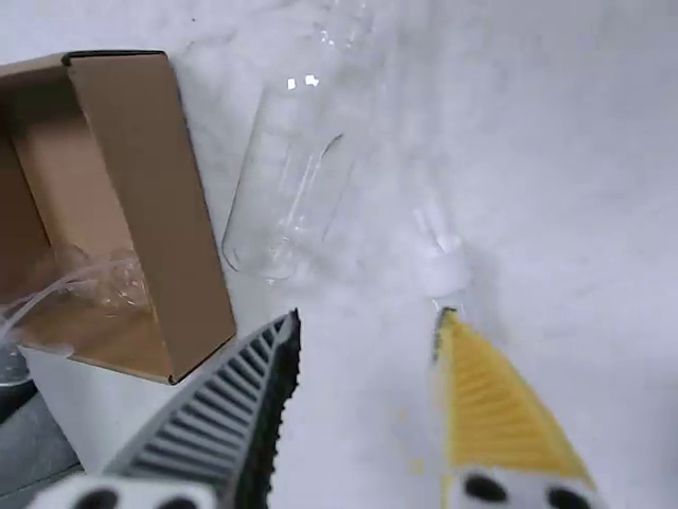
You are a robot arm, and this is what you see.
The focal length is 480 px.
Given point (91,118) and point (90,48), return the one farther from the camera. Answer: Point (90,48)
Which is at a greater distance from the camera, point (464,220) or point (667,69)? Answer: Point (464,220)
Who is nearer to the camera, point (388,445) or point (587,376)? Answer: Point (587,376)
